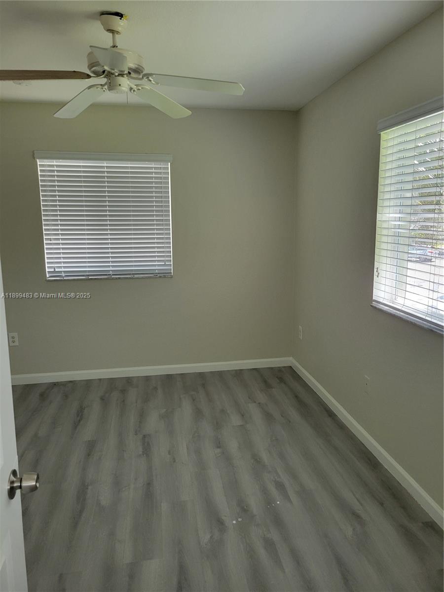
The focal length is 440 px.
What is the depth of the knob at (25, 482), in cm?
102.0
